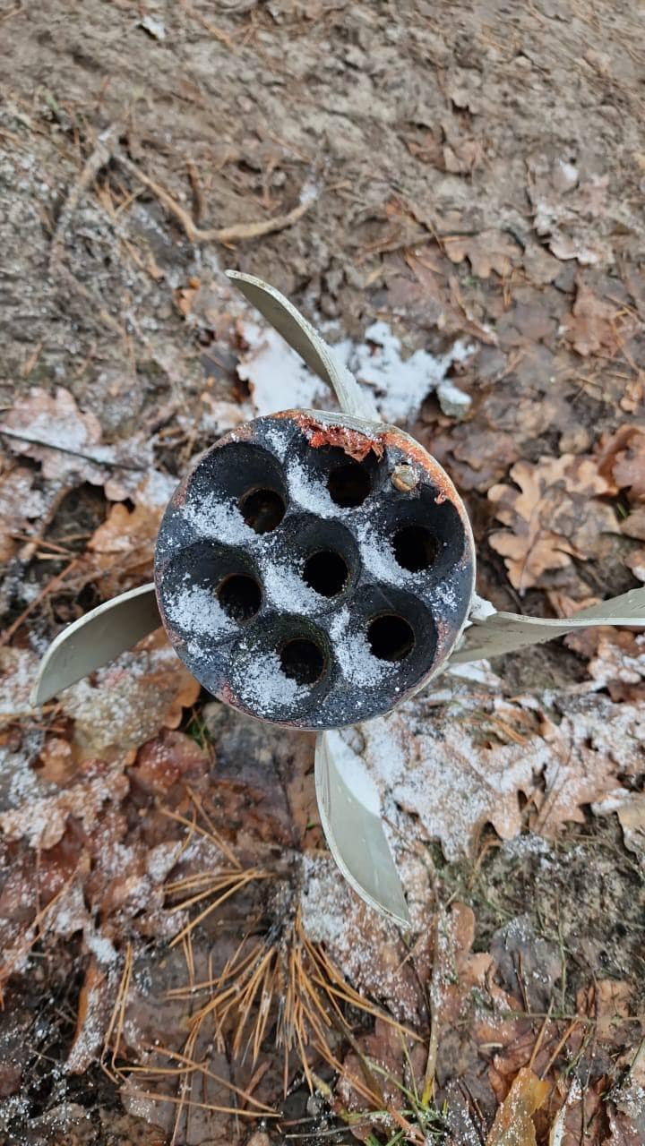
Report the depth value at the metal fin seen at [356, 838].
13.2 inches.
